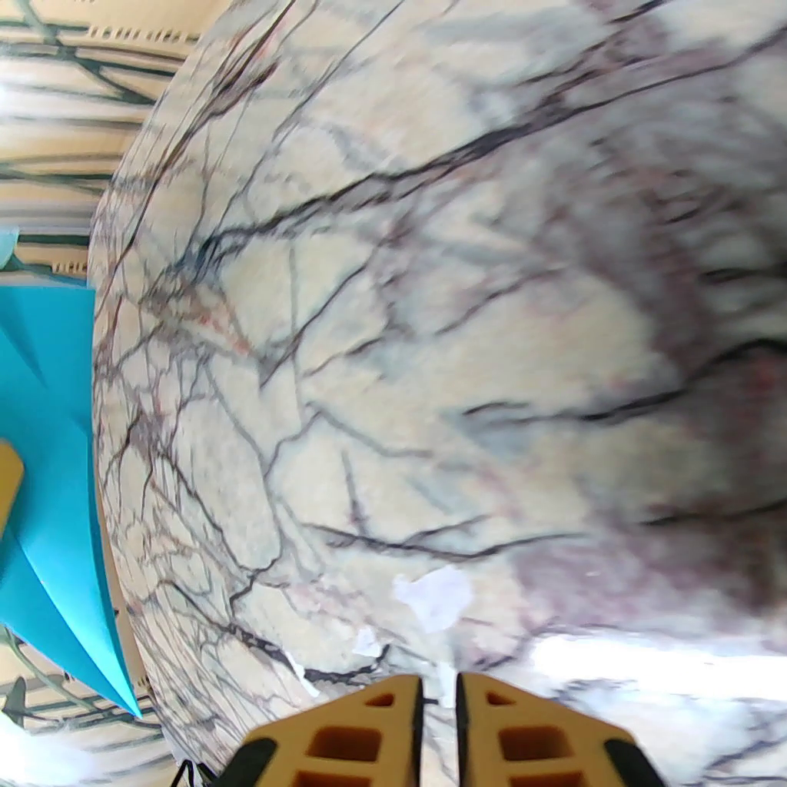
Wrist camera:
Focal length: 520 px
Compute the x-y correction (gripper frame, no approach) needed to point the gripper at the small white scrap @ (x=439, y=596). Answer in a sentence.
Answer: The sideways and vertical offset from the gripper's axis to the small white scrap @ (x=439, y=596) is 0.2 inches to the left and 1.8 inches down.
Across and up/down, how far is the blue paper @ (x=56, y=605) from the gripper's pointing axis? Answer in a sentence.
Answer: The sideways and vertical offset from the gripper's axis to the blue paper @ (x=56, y=605) is 6.3 inches to the left and 2.3 inches down.
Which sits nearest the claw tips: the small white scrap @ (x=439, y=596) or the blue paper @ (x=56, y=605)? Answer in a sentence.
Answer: For the small white scrap @ (x=439, y=596) versus the blue paper @ (x=56, y=605), the item nearer the tool tip is the small white scrap.
